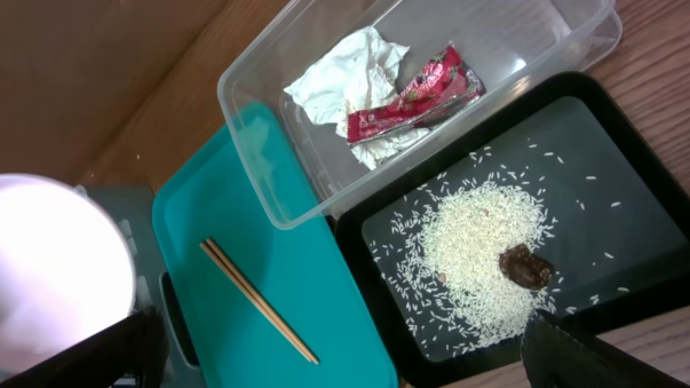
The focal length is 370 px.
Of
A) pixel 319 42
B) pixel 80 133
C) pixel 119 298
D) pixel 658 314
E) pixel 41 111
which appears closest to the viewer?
pixel 658 314

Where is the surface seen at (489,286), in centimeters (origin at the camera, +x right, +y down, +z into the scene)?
(13.5, 8.7, 34.7)

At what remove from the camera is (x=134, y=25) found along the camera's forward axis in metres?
0.508

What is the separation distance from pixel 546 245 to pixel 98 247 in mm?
406

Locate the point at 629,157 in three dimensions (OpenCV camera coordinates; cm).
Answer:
(22.6, -2.9, 29.2)

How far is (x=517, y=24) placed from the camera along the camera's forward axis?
13.12 inches

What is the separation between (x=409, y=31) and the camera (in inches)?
15.26

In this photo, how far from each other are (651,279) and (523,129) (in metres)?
0.153

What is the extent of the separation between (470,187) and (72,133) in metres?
0.670

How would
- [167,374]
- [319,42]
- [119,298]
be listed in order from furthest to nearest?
[167,374]
[319,42]
[119,298]

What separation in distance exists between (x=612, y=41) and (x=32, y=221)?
0.533 m

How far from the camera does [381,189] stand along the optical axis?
396 millimetres

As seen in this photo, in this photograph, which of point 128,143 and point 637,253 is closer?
point 637,253

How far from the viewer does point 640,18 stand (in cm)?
29.3

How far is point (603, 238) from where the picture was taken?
301 mm

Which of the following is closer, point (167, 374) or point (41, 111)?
point (167, 374)

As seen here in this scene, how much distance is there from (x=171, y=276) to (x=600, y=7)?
1.998ft

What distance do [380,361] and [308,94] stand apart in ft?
1.017

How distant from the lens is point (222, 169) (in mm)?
540

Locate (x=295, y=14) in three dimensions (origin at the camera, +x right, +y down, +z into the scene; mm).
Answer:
(-47, -171, 352)

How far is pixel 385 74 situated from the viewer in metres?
0.383

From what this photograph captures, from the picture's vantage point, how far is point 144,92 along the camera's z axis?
627 millimetres

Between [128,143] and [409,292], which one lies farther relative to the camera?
[128,143]
